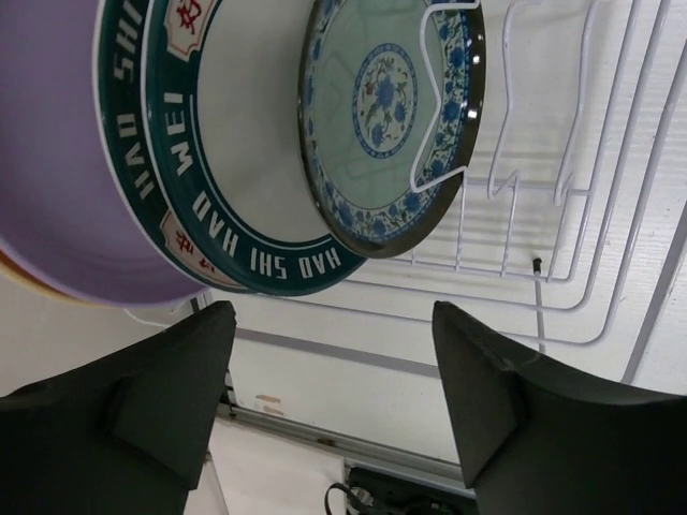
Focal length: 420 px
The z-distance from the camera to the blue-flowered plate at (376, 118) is 20.2cm.
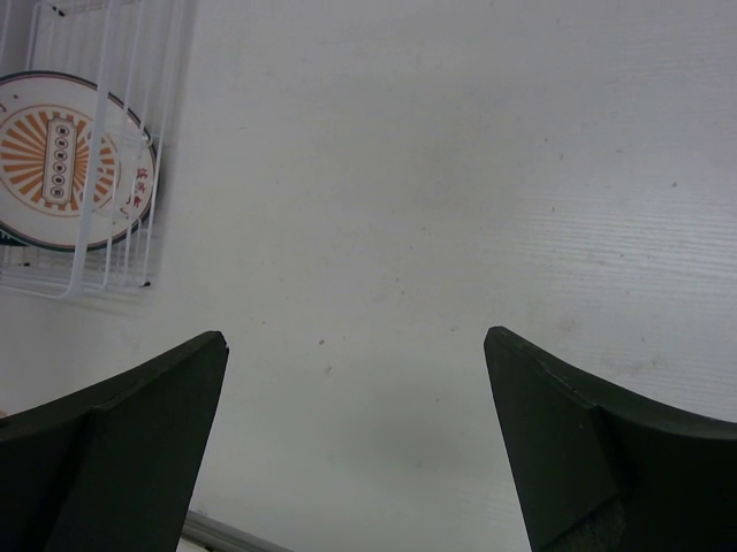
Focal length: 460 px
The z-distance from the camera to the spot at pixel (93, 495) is 7.9cm.
